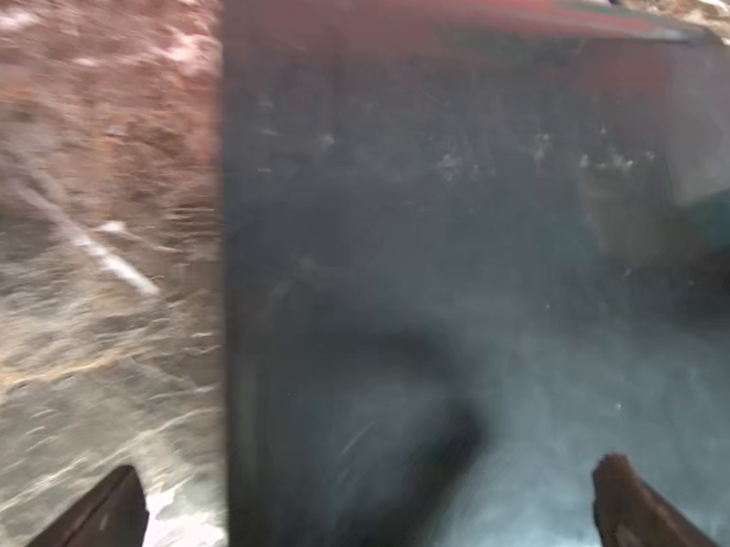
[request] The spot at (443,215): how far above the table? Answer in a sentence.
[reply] Its height is 18.1 cm.
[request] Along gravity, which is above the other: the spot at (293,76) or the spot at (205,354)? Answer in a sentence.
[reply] The spot at (293,76) is higher.
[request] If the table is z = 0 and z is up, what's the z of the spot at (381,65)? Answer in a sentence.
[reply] It's 18.0 cm up.
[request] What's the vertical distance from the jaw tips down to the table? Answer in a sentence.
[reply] The drop is 18.8 cm.
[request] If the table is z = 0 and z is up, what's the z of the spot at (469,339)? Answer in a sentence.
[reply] It's 18.1 cm up.
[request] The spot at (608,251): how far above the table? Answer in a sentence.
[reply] Its height is 18.2 cm.
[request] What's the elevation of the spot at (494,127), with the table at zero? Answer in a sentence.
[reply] Its height is 18.1 cm.
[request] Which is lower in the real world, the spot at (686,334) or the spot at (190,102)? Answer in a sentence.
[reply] The spot at (190,102) is lower.
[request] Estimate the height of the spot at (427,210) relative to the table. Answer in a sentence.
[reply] It's 18.1 cm up.
